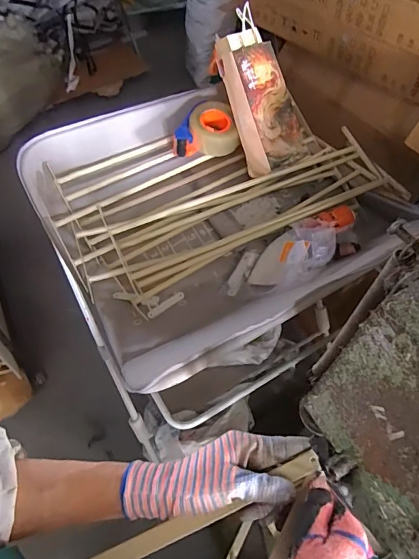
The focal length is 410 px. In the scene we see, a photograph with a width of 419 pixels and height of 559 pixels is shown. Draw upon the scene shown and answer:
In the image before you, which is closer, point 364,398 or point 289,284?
point 364,398

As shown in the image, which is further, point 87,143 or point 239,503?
point 87,143

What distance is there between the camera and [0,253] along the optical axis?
239.3 centimetres

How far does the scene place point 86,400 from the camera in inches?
87.76

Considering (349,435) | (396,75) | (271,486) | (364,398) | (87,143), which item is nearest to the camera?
(364,398)

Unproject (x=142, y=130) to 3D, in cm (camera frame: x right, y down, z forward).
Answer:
(-17.4, -38.6, 106.1)

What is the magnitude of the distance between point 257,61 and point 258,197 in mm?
322

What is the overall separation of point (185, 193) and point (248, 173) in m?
0.177

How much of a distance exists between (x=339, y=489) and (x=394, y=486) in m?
0.135

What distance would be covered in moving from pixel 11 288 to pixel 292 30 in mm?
2030

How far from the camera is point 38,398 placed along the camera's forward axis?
2.203 metres

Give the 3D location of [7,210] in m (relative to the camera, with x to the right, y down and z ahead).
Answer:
(-1.157, -0.397, 2.364)

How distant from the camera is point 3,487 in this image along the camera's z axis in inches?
13.87

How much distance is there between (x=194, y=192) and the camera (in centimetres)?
107.7

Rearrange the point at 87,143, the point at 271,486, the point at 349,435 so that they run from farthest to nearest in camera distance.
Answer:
the point at 87,143
the point at 271,486
the point at 349,435

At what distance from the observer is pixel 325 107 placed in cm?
149.4

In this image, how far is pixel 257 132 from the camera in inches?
37.90

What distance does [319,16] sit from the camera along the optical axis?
1237 millimetres

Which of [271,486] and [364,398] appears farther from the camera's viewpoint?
[271,486]

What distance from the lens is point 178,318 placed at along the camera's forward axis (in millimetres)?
868

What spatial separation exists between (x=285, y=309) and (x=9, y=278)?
7.145 feet

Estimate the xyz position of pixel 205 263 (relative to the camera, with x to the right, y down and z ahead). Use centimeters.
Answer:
(-1.0, -3.6, 92.7)

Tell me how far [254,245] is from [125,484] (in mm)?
689
